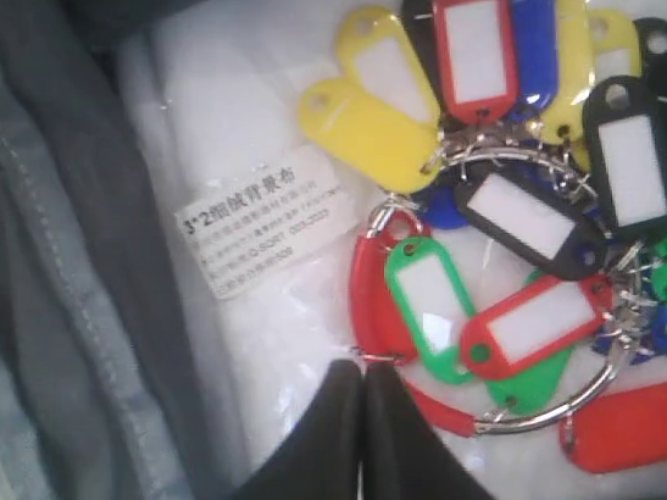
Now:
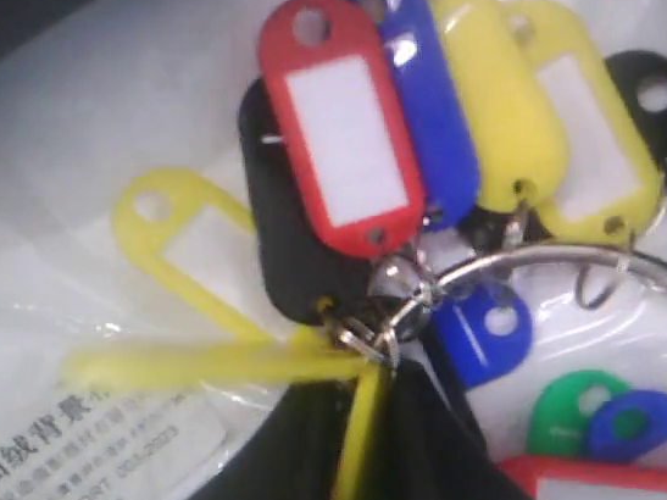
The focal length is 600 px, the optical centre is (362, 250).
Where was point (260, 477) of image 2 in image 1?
on the gripper
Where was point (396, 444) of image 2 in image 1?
on the gripper
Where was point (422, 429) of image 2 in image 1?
on the gripper
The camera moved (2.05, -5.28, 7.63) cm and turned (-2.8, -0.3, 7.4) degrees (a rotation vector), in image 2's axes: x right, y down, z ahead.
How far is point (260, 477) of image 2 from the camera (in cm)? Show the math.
Same point in image 1: it moves with the camera, so can't triangulate
Depth by eye ≈ 7.6 cm
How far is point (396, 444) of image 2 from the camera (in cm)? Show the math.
Same point in image 1: it moves with the camera, so can't triangulate
Depth by eye ≈ 9.7 cm
